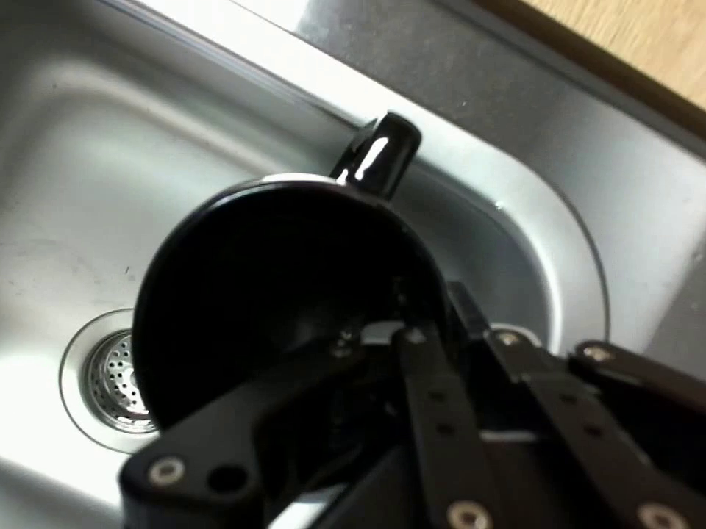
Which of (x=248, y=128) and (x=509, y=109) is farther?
(x=248, y=128)

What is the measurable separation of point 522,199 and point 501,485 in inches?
8.24

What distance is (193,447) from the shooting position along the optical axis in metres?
0.088

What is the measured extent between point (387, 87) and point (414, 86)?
0.046 ft

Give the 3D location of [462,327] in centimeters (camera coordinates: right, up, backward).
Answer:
(2.9, -1.7, -14.6)

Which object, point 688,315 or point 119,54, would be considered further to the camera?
point 119,54

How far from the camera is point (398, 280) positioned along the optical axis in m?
0.166

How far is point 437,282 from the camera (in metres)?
0.155

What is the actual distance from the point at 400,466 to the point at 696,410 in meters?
0.059

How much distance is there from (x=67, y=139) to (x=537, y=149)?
1.054 ft

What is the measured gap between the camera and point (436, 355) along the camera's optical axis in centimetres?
12.1

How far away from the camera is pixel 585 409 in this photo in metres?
0.097

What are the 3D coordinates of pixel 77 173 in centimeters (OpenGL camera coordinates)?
(-20.4, 6.7, -38.8)

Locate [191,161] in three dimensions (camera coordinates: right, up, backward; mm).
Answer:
(-120, 77, -394)

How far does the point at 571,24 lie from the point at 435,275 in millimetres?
175

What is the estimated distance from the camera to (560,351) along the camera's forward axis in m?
0.298

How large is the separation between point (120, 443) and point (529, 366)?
0.391m

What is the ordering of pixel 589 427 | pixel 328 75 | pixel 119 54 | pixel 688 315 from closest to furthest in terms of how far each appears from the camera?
pixel 589 427, pixel 328 75, pixel 688 315, pixel 119 54

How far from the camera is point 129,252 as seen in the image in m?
0.398

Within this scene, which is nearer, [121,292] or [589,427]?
[589,427]

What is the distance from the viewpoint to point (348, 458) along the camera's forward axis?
123 millimetres

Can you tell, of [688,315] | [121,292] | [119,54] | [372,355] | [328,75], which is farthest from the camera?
[121,292]

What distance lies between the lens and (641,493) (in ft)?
0.248
